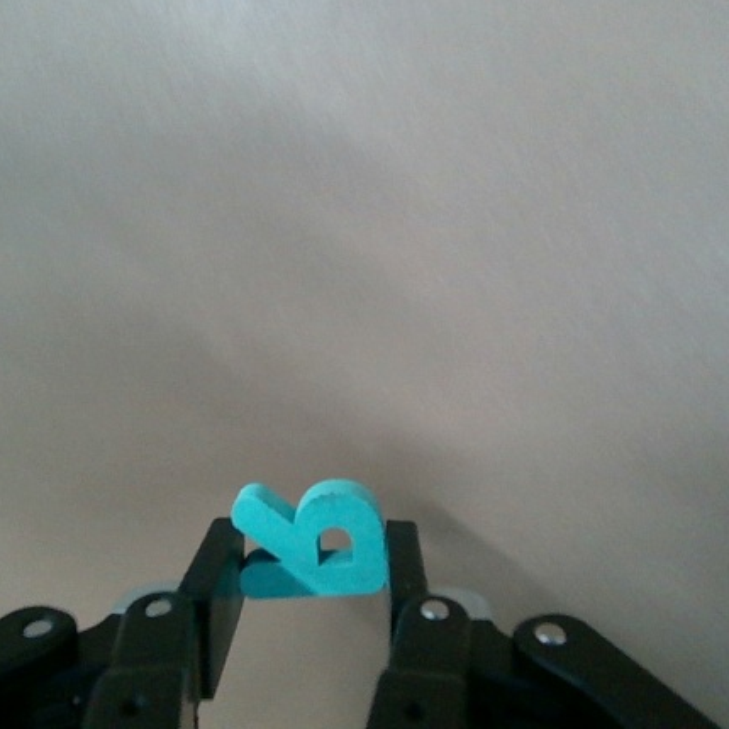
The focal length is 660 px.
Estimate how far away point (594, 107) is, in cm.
17.3
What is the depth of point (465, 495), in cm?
19.3
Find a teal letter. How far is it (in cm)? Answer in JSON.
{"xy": [311, 541], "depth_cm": 14.8}
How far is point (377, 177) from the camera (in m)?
0.184
